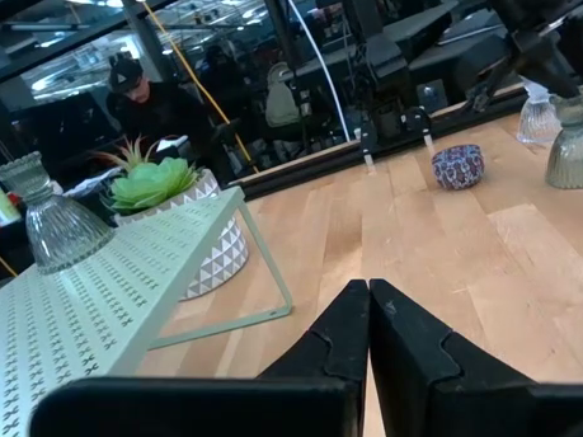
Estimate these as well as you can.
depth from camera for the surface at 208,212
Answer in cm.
34.7 centimetres
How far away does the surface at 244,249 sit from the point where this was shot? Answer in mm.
570 millimetres
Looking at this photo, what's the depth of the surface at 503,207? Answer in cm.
43.6 centimetres
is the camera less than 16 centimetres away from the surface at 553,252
No
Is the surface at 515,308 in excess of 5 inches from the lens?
Yes
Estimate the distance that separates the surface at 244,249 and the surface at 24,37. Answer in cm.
338.2 centimetres
